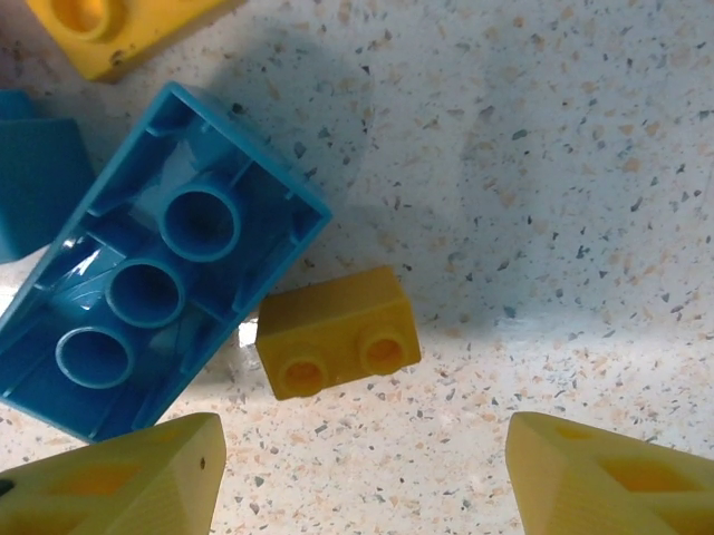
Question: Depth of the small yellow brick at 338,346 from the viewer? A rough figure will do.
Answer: 0.09 metres.

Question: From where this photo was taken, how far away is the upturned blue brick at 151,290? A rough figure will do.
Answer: 0.08 metres.

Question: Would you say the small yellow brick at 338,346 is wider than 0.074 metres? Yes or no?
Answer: No.

